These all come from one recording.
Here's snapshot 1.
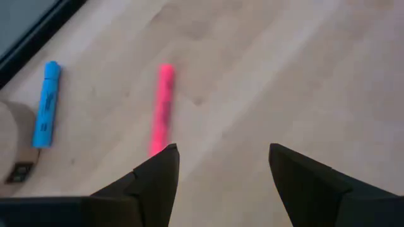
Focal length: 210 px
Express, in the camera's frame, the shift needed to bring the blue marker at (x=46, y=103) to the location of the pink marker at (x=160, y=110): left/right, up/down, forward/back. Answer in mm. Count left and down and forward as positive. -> [-161, 10, -14]
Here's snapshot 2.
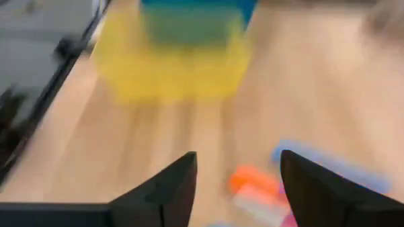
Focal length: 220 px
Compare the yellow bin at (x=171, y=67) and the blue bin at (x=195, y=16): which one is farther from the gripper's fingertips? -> blue bin
